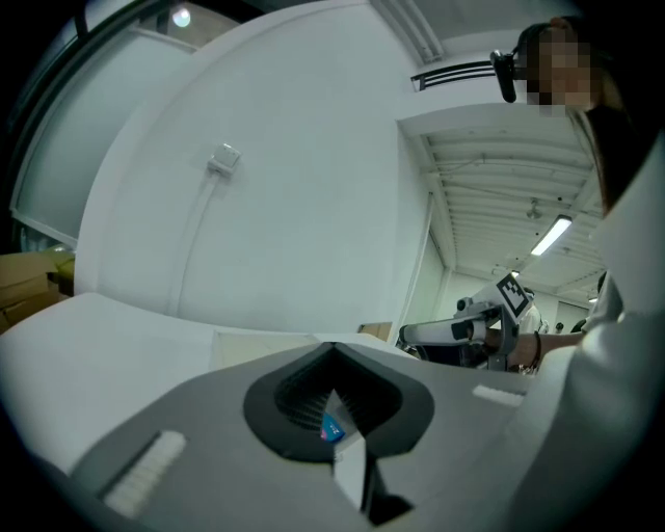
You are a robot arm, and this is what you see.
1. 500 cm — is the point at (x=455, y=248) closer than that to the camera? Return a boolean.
True
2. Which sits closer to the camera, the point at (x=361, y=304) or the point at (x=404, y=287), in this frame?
The point at (x=361, y=304).
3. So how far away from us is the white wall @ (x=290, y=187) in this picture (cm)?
Approximately 58.0 cm.
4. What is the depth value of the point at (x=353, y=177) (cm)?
Approximately 80.4 cm.
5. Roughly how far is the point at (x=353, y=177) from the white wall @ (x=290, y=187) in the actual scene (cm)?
Approximately 40.7 cm.
